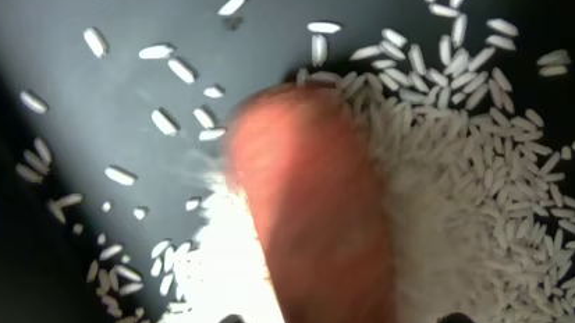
Measured from the camera, the closer of the point at x=436, y=67 and the point at x=212, y=270 is the point at x=436, y=67.
The z-distance from the camera to the point at x=411, y=35 is 9.9 centimetres.
From the viewpoint of this photo, the point at x=103, y=205 is 12.0 centimetres away.
The point at x=144, y=34 is at a depth of 10.5 centimetres.
